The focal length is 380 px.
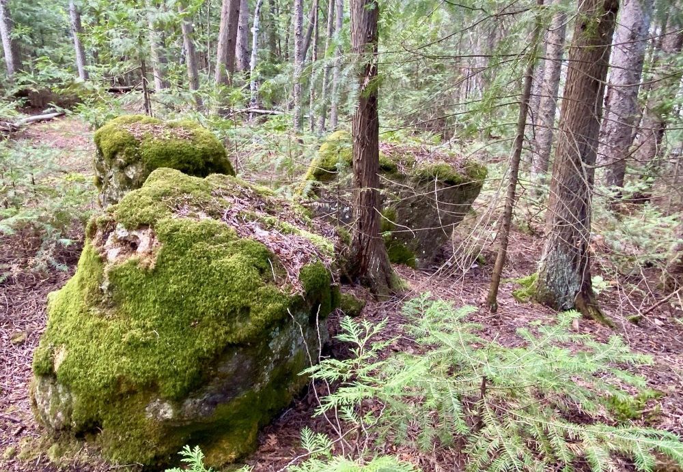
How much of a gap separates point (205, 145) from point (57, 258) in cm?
278

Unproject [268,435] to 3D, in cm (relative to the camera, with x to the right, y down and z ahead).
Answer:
(-58, 158, 302)

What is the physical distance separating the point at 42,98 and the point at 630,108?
21523 mm

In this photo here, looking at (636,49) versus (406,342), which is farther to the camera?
(636,49)

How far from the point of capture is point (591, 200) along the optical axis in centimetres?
471

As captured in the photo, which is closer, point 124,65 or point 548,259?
point 548,259

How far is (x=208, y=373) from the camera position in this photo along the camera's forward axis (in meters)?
2.73

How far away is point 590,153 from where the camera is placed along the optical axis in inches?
193

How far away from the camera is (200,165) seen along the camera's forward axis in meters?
5.15

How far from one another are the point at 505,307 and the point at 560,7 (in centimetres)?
374

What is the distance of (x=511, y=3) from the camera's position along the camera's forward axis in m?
3.86

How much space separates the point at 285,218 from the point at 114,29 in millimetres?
5720

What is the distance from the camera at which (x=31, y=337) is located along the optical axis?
4.39 metres

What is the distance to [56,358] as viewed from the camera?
3025 mm

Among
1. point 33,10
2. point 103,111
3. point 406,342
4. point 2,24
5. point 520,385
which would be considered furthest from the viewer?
point 33,10

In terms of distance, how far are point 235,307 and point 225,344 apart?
27 cm

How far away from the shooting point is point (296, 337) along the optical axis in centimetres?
322

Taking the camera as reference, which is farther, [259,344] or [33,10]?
[33,10]

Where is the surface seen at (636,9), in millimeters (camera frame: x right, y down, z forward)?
(5717, -4382, 7367)

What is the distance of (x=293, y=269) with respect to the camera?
10.8ft

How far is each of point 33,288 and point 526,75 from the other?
6.66m

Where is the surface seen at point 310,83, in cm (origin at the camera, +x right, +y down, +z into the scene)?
(-35, -170, 425)

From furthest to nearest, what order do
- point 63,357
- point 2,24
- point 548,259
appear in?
1. point 2,24
2. point 548,259
3. point 63,357
